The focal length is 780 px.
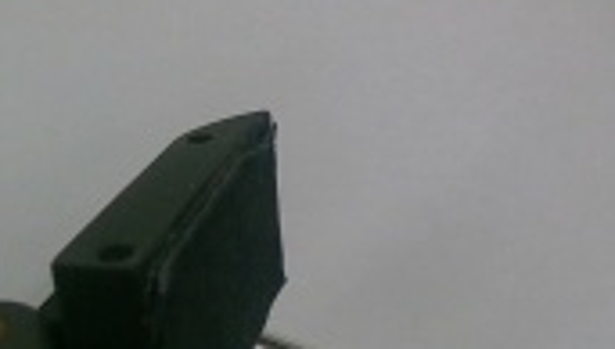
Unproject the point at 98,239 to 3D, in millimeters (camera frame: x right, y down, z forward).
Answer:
(-19, 6, 78)

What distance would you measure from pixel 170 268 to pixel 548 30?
205mm

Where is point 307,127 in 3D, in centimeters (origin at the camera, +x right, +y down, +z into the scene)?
(0.1, -1.3, 21.7)

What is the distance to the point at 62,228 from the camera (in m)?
0.194

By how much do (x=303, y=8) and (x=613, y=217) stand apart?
112mm

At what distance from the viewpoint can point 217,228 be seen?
0.087 m

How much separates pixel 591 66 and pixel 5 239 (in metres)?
0.172

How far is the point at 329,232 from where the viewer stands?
19.9cm

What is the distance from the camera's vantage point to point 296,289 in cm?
18.8

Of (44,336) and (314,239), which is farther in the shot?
(314,239)

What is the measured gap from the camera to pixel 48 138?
8.22 inches

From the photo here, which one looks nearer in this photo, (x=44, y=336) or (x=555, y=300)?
(x=44, y=336)

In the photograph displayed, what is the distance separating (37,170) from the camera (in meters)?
0.203

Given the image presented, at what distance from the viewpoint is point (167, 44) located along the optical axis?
0.230m

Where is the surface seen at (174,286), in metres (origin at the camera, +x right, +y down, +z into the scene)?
(-0.012, 0.010, 0.076)

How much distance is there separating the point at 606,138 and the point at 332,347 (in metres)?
0.107

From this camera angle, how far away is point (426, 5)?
25.0 cm

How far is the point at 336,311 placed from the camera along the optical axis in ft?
0.610

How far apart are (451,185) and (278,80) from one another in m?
0.057

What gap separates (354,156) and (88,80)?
7.2 centimetres
